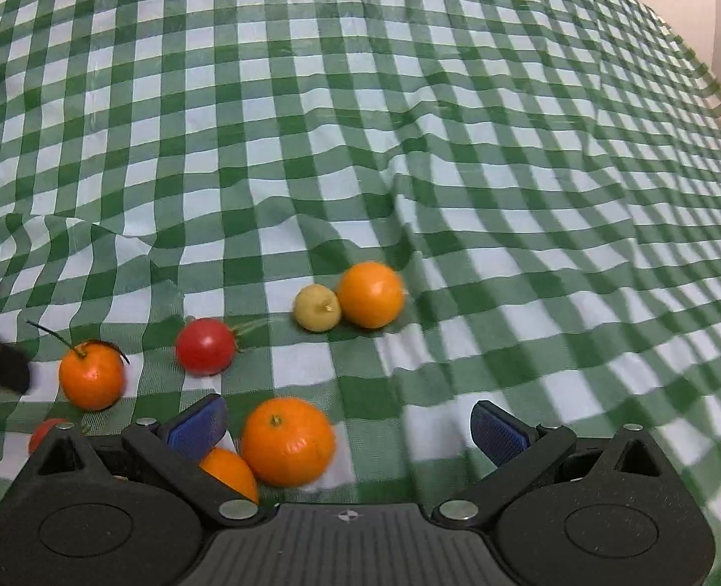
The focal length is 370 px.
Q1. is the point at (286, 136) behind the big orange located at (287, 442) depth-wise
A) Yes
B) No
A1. A

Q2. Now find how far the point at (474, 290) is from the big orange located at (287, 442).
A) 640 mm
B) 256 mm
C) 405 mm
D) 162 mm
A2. D

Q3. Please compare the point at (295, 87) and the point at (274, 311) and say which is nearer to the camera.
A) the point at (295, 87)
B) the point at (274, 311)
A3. B

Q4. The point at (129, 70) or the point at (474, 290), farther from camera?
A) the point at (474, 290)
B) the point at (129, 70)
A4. B

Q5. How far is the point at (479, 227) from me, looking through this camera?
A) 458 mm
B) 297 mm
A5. B

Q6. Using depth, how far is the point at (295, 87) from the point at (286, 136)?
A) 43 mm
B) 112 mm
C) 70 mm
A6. C

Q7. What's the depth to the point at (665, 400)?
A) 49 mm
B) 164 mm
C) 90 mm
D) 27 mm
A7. B

